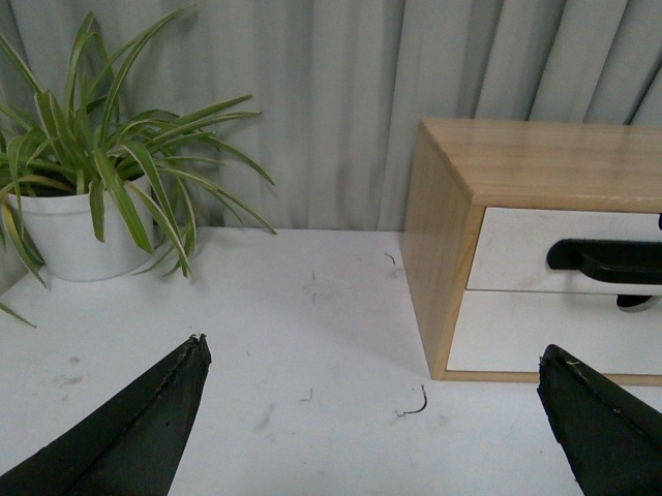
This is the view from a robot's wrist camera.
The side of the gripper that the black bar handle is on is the right.
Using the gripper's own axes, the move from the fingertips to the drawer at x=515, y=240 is 6 inches right, 4 inches down and 9 inches forward.
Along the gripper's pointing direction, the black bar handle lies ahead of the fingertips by 8 inches.
